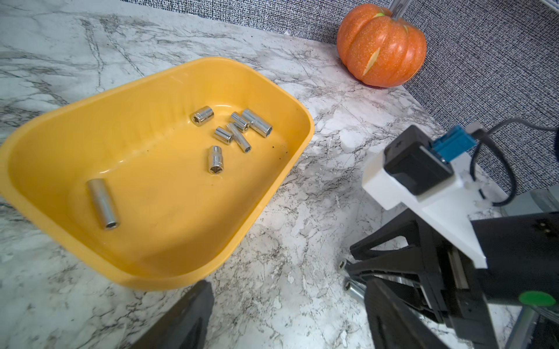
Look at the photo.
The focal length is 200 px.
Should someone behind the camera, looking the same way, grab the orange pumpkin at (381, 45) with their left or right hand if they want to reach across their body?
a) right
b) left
b)
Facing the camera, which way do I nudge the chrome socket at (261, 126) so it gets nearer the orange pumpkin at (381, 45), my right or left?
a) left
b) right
a)
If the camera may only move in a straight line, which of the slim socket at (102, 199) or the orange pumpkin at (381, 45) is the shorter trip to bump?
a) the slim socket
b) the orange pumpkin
a)
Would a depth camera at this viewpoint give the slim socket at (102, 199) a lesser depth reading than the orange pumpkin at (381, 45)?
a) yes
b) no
a)
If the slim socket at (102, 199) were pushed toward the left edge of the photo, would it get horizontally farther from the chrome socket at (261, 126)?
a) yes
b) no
a)
